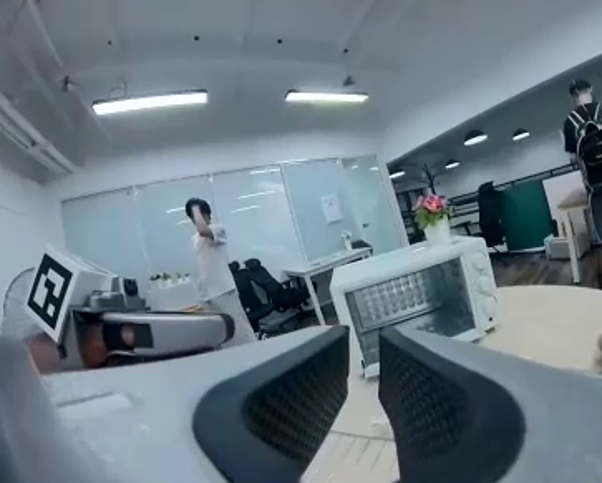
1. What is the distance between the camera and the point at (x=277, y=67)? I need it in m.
Measured from the camera, the point at (x=277, y=67) is 3.17 metres away.
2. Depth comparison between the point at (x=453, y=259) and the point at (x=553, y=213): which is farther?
Depth comparison of the point at (x=453, y=259) and the point at (x=553, y=213): the farther is the point at (x=553, y=213).
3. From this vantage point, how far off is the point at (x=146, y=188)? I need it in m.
The range from the camera to the point at (x=146, y=188) is 3.63 metres.
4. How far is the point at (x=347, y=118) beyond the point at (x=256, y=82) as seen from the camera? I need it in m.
The point at (x=347, y=118) sits deeper in the scene than the point at (x=256, y=82), by 1.02 metres.
